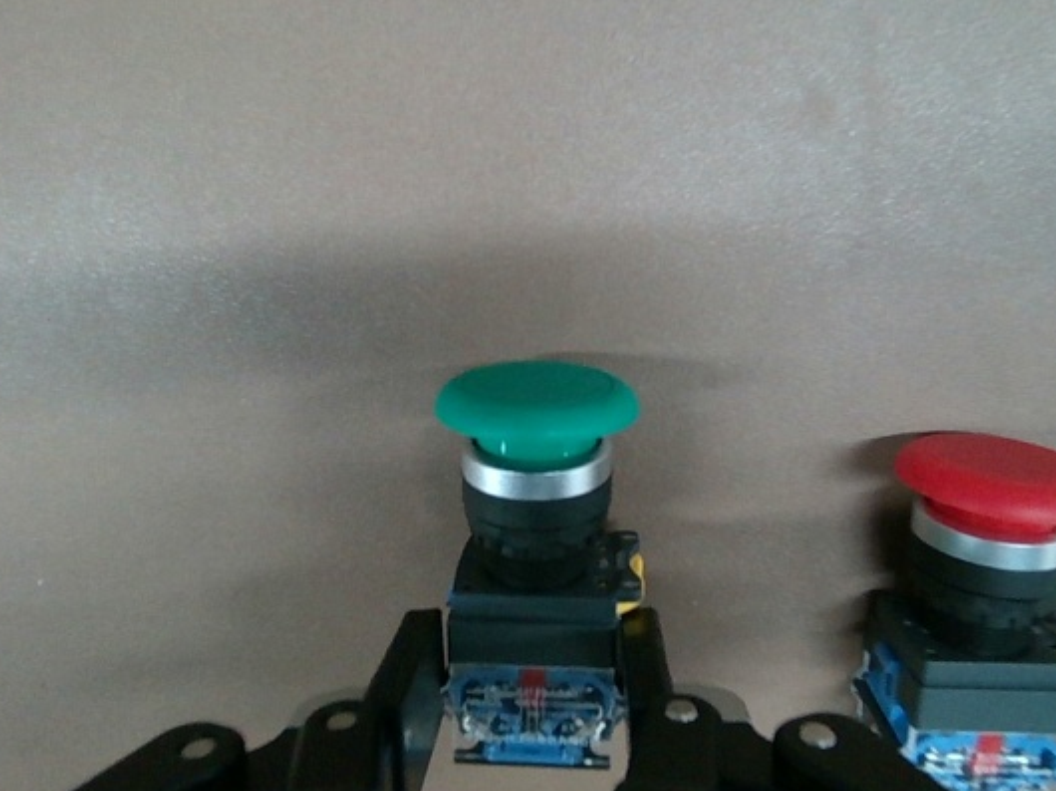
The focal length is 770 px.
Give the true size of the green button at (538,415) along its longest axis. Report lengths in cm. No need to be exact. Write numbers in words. four centimetres
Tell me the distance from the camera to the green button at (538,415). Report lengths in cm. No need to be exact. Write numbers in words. fourteen centimetres
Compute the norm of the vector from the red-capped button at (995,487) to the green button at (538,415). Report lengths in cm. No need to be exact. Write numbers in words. nine centimetres
